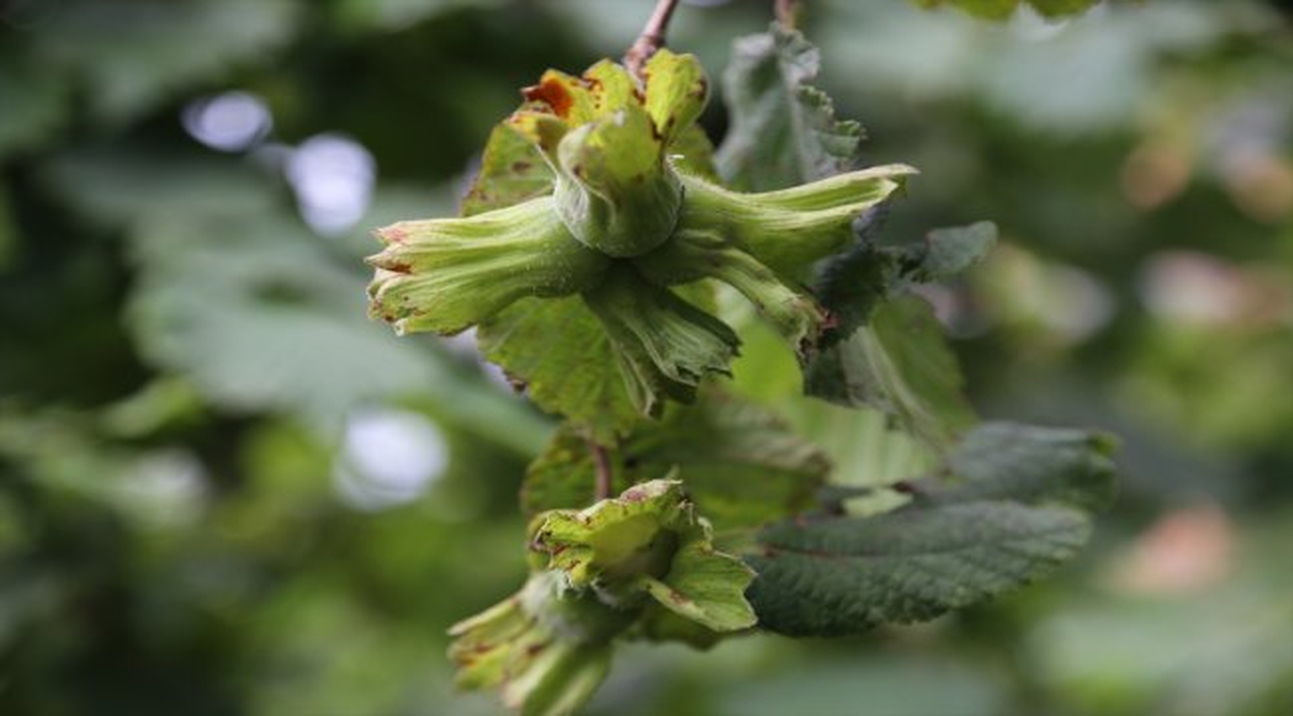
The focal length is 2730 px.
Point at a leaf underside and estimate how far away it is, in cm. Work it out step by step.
Position in the image: (937, 536)
Opposite edges: (754, 607), (1112, 468)
Apparent size = √((1112 − 754)² + (607 − 468)²) = 384 px
Real size ≈ 6.6 cm
Distance = focal length × real size ÷ apparent size = 2730 × 6.6 ÷ 384 = 46.9 cm
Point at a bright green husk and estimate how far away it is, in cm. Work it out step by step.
Position in the image: (476, 267)
Opposite edges: (369, 287), (605, 257)
Apparent size = √((605 − 369)² + (287 − 257)²) = 238 px
Real size ≈ 3.7 cm
Distance = focal length × real size ÷ apparent size = 2730 × 3.7 ÷ 238 = 42.4 cm
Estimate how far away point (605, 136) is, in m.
0.405
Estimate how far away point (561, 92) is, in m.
0.410
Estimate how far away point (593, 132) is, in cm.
40.4
